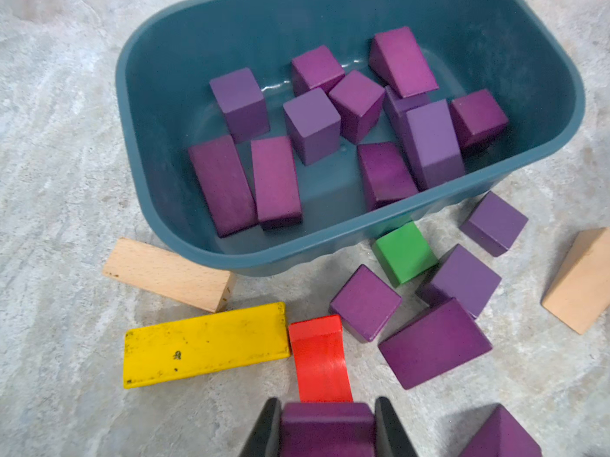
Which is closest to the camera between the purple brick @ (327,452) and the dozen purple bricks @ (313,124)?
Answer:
The purple brick.
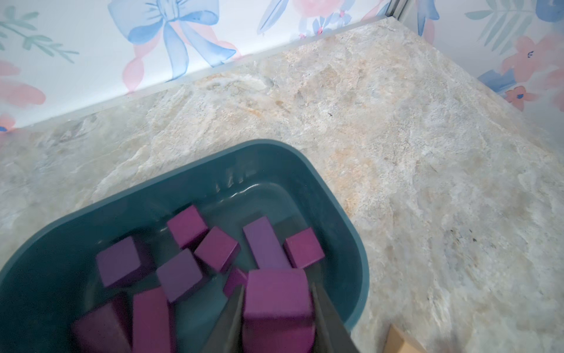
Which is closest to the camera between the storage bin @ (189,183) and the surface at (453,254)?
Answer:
The storage bin @ (189,183).
